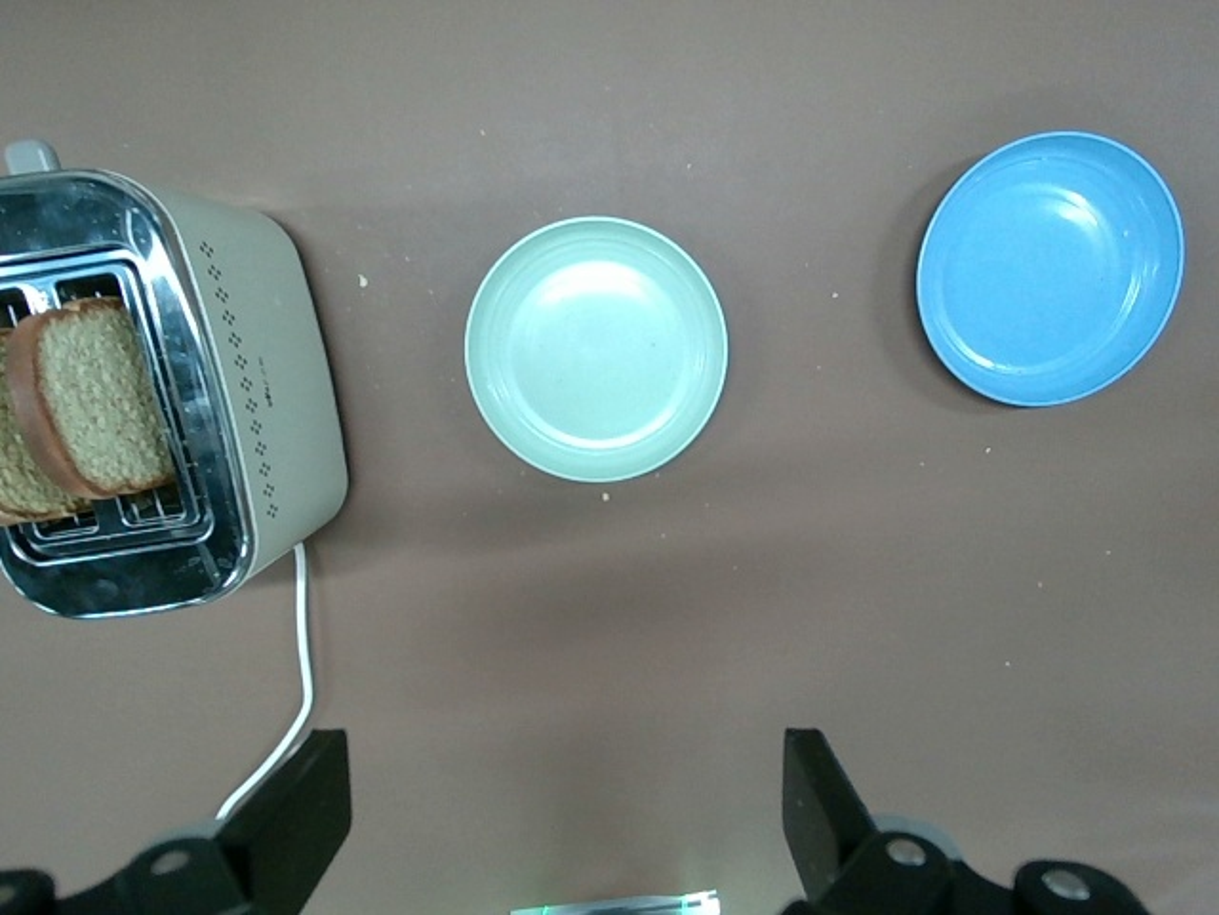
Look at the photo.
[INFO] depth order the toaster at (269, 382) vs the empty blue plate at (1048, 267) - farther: empty blue plate
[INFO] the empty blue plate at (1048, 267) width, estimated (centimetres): 20
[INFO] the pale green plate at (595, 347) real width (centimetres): 20
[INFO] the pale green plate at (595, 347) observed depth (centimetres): 57
